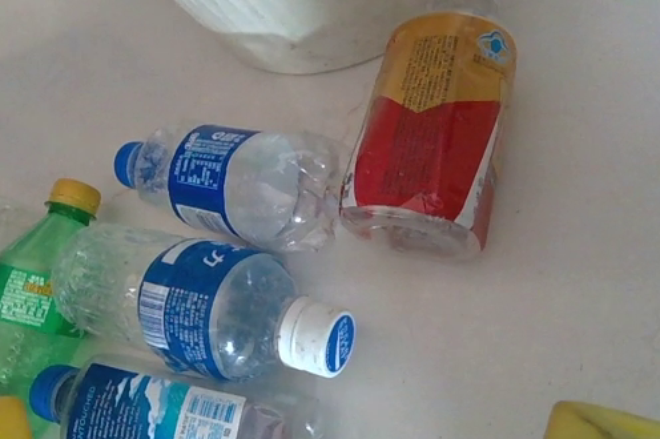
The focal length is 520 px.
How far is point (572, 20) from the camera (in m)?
0.25
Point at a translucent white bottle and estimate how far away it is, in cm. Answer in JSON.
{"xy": [260, 186], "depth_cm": 23.1}
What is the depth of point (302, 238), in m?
0.23
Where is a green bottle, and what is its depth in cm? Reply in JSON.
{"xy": [20, 335], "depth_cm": 28.7}
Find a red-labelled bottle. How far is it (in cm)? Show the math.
Pixel: (422, 172)
Edges: (374, 92), (501, 117)
Size in pixels = √((501 − 374)² + (117 − 92)²) = 129 px
Real size ≈ 5.2 cm
Depth = focal length × real size ÷ size in pixels = 520 × 5.2 ÷ 129 = 21.0 cm
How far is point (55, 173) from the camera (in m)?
0.41
